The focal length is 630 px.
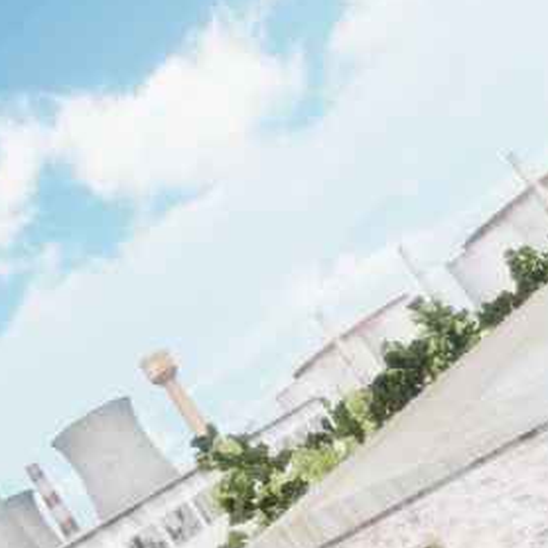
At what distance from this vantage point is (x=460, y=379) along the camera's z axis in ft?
69.2

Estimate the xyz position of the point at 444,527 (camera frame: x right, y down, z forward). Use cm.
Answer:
(322, 485, 1136)

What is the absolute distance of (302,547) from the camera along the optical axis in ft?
41.3

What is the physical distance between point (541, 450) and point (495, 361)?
1056cm

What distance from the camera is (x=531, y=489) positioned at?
34.8 ft

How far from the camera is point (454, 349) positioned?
2335 inches

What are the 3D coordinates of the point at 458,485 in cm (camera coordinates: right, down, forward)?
(338, 397, 1119)

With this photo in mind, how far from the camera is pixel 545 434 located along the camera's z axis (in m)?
10.5

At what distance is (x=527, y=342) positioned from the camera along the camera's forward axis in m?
21.4

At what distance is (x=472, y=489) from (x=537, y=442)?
58.4 inches

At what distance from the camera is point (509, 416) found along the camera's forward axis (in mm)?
11453

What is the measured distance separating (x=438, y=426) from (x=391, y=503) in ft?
10.8

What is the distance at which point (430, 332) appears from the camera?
60.8 m

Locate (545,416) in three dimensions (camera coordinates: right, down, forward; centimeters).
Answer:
(444, 243, 1021)

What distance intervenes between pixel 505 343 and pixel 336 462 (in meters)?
12.7

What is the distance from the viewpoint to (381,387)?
145 feet
